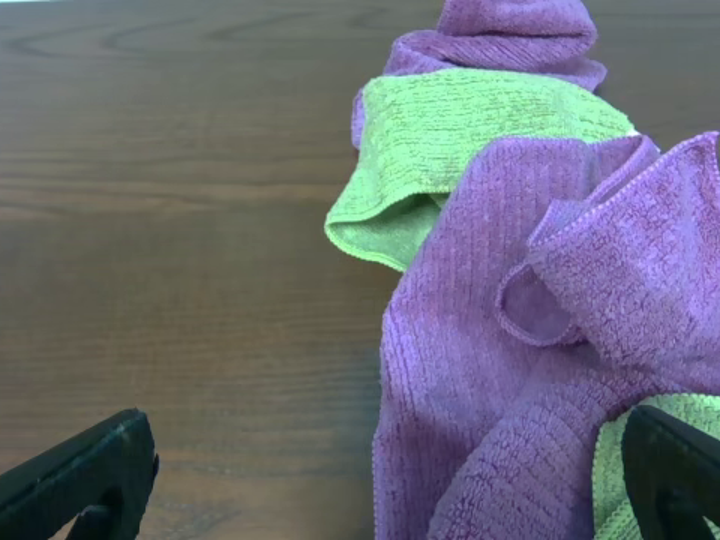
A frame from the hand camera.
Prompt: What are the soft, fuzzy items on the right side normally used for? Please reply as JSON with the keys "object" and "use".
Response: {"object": "cleaning cloth", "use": "wiping and drying surfaces"}

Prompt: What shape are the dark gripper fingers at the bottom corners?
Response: They look like angular wedges with blunt ends.

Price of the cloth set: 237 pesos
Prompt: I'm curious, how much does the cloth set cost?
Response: 237 pesos

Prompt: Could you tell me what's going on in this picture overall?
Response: Purple and light green cloths lie crumpled on a dark brown wood-grain surface, mostly toward the right side. The left part of the surface is bare. Two dark gripper fingers reach in from the bottom corners.

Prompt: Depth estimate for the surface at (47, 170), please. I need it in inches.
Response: About 13.6 in.

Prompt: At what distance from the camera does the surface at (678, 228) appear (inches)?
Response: About 7.1 in.

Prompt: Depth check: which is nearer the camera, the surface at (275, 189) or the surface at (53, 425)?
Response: The surface at (53, 425).

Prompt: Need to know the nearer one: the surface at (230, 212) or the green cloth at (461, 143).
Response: The green cloth at (461, 143).

